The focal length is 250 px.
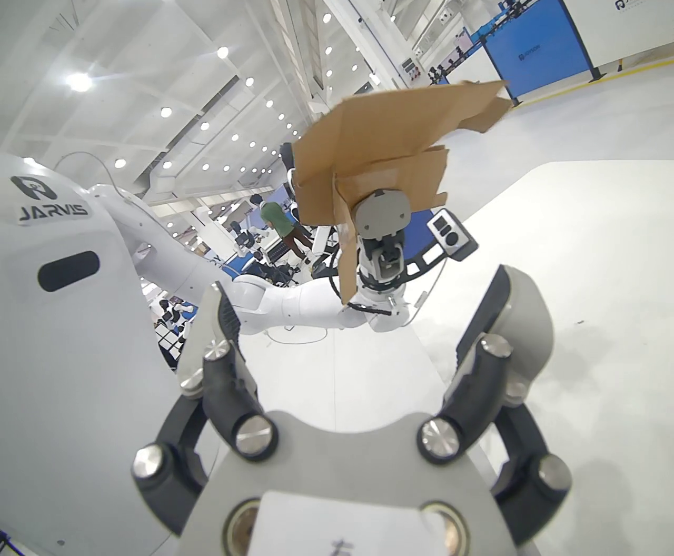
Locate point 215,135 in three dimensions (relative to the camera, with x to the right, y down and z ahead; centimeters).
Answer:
(-306.1, -303.4, 576.1)

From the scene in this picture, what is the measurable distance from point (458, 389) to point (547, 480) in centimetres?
2.8

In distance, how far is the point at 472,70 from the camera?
427.1 cm

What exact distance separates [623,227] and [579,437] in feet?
1.207

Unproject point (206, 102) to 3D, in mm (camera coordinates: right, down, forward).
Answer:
(-2909, -3355, 5053)

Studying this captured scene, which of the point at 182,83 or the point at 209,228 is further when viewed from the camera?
the point at 209,228

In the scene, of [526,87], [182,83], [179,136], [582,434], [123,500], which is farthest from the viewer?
[179,136]

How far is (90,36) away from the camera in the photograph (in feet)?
8.962

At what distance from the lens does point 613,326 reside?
316mm

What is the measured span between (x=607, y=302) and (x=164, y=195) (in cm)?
734.8

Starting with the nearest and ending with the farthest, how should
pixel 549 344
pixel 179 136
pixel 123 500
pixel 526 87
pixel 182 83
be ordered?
pixel 549 344 → pixel 123 500 → pixel 526 87 → pixel 182 83 → pixel 179 136

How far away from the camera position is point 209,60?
434.0 cm

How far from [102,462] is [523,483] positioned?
1.053 feet

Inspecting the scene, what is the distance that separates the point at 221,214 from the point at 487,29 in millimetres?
6068

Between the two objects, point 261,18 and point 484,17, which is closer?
point 484,17

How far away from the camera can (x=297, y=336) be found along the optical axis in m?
2.420

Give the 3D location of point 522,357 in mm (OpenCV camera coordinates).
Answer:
(54, 29, 77)

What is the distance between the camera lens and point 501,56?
363.4 centimetres

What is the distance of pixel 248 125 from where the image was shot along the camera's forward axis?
20.102 feet

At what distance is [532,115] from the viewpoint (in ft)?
10.699

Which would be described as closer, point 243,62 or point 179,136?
point 243,62

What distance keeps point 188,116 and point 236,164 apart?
4.941ft

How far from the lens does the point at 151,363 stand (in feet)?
0.938
